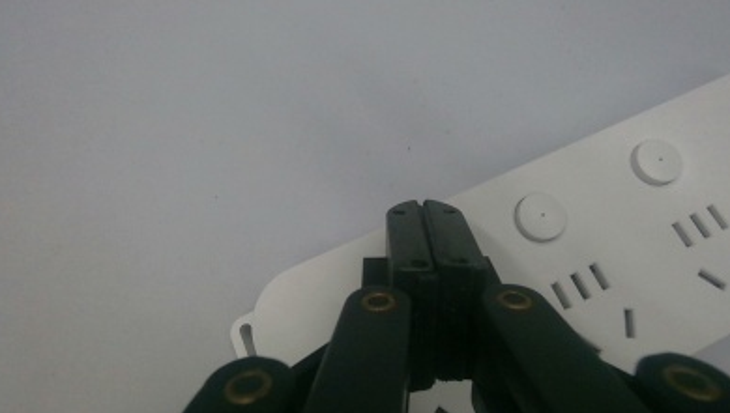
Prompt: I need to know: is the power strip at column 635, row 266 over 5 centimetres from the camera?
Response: Yep

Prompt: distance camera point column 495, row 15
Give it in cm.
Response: 18 centimetres

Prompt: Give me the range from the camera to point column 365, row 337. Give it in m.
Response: 0.06 metres

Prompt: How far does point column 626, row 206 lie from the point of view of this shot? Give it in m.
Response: 0.12 metres

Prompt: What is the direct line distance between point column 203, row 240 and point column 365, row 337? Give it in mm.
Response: 106 millimetres

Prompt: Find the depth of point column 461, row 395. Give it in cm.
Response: 10 centimetres

